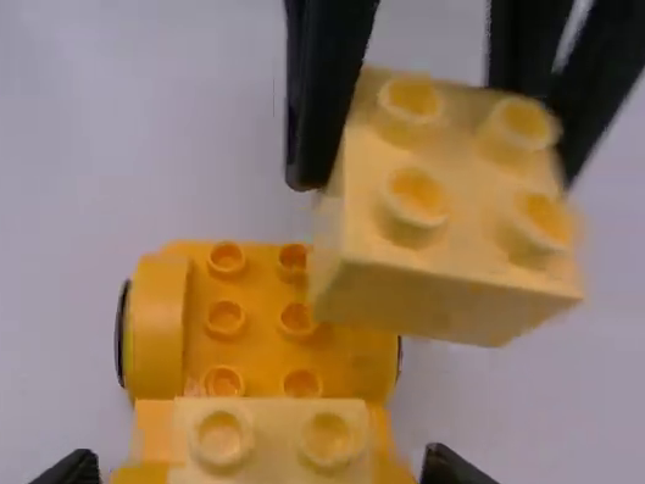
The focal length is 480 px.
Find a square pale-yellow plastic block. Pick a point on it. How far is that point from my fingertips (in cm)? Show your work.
Where the fingertips would meet: at (259, 473), depth ≈ 9.5 cm
Square pale-yellow plastic block: at (445, 228), depth ≈ 6.1 cm
Ahead = object depth − fingertip depth = 6.1 − 9.5 = -3.4 cm
Right of the fingertips ≈ 2.3 cm
Down from the fingertips ≈ -4.4 cm
Straight-line distance = √(ahead² + right² + down²) = √((-3.4)² + 2.3² + (-4.4)²) = 6.0 cm
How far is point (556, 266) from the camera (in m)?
0.061
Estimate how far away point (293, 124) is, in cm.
7.3
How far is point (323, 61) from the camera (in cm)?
6.4
